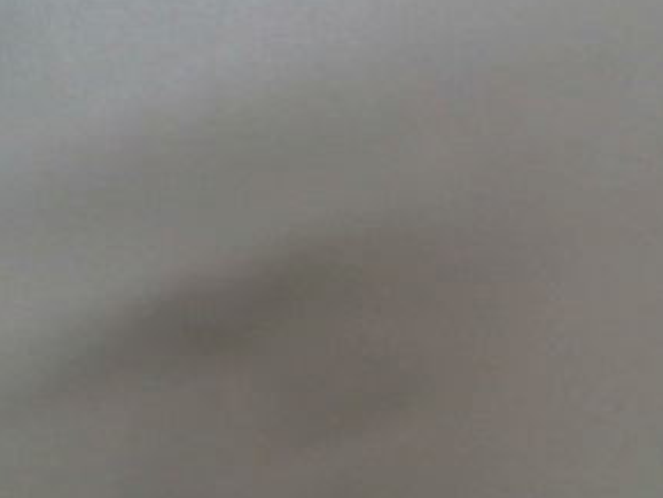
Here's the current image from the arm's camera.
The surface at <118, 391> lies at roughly 37.0 centimetres from the camera.
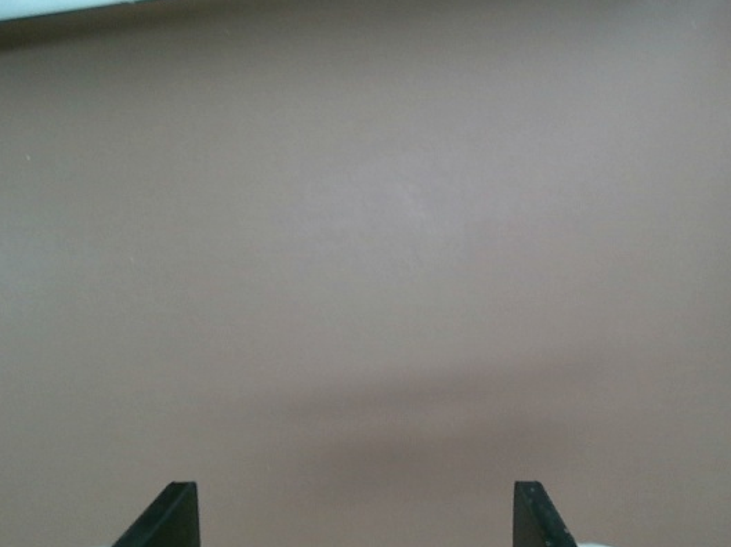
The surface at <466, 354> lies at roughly 58.2 centimetres from the camera.
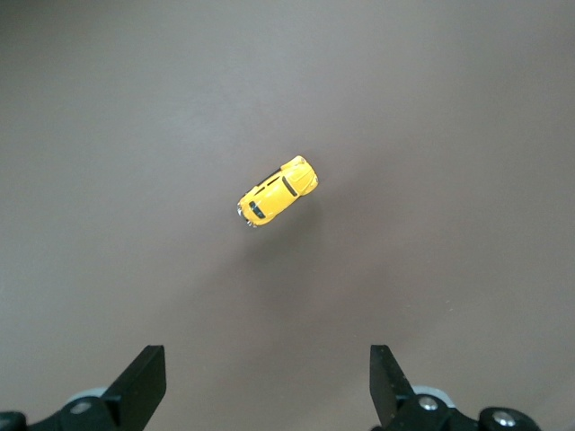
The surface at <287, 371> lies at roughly 51.8 centimetres from the camera.
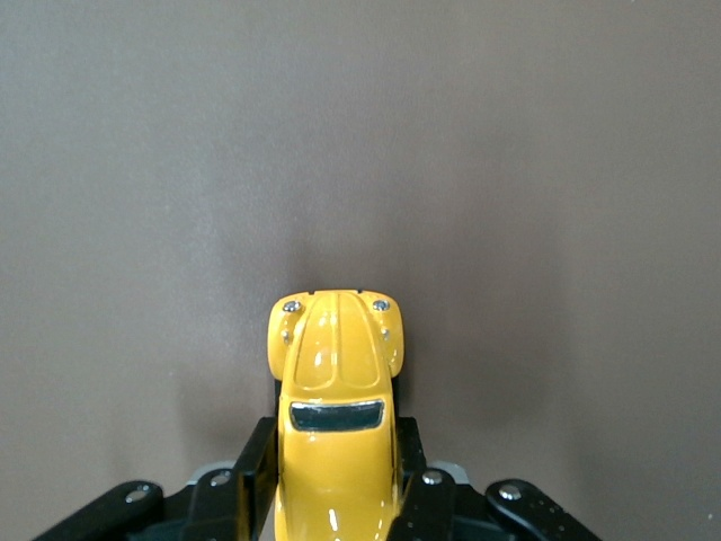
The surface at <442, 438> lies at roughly 16.7 centimetres from the camera.
